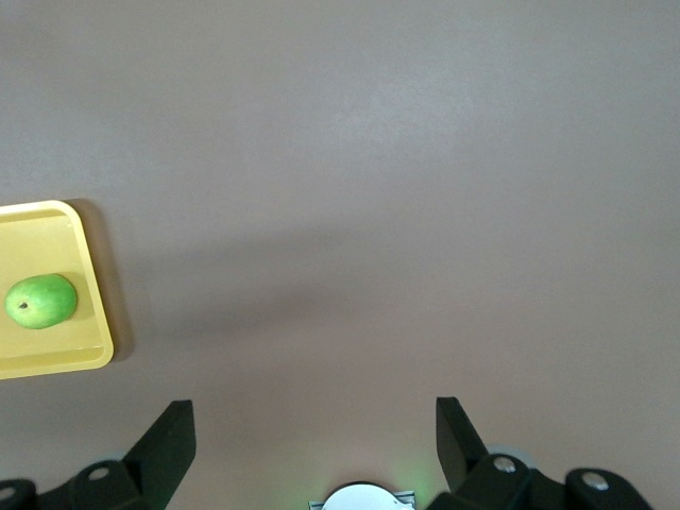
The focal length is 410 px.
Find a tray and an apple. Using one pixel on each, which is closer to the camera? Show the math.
Tray: at (54, 358), depth ~ 65.0 cm
Apple: at (40, 301), depth ~ 57.3 cm
Comparison: 57.3 < 65.0
Closer to the camera: apple
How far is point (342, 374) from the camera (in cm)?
66.2
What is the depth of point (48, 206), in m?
0.582
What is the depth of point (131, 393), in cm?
67.7
